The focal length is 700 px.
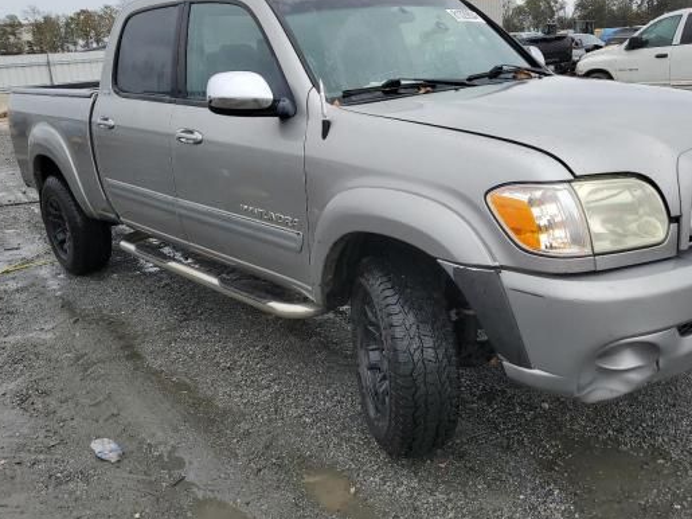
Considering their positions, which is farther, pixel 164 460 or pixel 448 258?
pixel 164 460

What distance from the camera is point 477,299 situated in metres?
2.22

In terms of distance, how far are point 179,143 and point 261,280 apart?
822 millimetres

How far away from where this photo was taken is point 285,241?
10.1 ft

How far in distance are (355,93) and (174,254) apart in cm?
212

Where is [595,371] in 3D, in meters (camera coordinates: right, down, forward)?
(0.77, 0.35, 2.15)

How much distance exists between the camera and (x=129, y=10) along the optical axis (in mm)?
4357

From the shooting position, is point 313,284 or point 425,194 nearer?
point 425,194

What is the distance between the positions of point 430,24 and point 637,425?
2103mm

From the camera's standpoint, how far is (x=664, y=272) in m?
2.10

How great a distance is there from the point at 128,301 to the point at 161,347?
899mm

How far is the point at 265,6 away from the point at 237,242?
1114mm

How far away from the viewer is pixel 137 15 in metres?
4.27

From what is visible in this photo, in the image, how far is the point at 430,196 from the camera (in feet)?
7.64

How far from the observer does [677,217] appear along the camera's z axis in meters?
2.15

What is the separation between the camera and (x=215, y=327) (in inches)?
169

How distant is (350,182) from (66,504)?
1.64 metres

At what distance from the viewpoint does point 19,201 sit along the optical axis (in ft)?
28.1

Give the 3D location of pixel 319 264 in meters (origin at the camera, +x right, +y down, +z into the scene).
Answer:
(-0.11, 0.02, 2.88)

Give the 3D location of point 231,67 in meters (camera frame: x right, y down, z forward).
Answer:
(-0.56, -0.93, 3.40)

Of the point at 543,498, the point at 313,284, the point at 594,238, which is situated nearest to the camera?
the point at 594,238

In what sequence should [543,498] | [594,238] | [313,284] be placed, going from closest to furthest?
1. [594,238]
2. [543,498]
3. [313,284]
